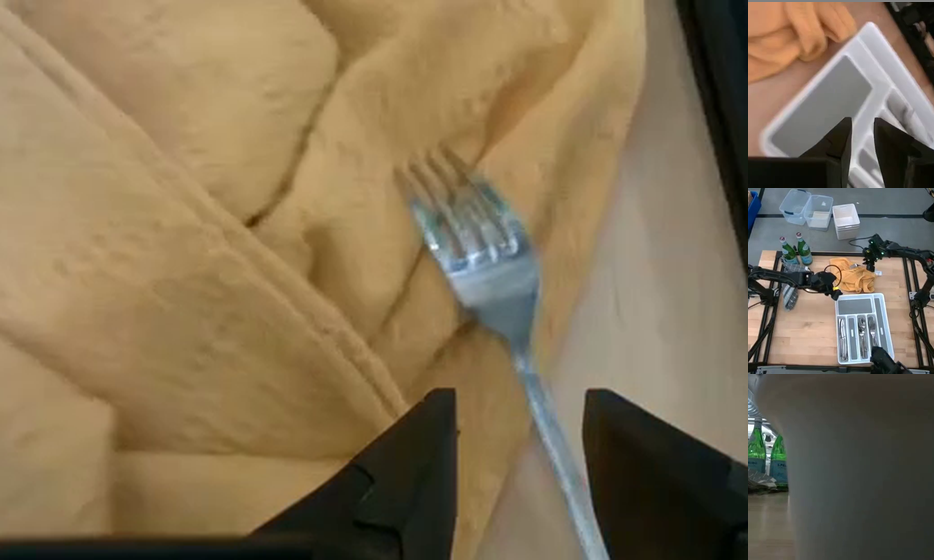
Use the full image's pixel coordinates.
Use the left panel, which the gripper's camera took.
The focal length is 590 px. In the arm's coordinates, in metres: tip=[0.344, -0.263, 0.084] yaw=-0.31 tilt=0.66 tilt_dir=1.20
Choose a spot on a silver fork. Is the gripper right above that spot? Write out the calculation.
Silver fork: at (495, 286)
Where the gripper would land: (484, 455)
Offset right in the image ≈ 0.002 m
Offset up in the image ≈ 0.048 m
Image right, in the arm's axes = (cos(yaw), sin(yaw)) = (cos(-0.31), sin(-0.31)) = (0.952, -0.305)
Image up, in the arm's axes = (-sin(yaw), cos(yaw)) = (0.305, 0.952)
Move = offset right × image right + offset up × image up = 0.002 × (0.952, -0.305) + 0.048 × (0.305, 0.952) = (0.017, 0.045) m
Target = tip + move = (0.344, -0.263) + (0.017, 0.045) = (0.361, -0.218) m
Distance to move = √(0.017² + 0.045²) = 0.048 m
Lined up (within 0.02 m)? 0.048 ≥ 0.02, so no
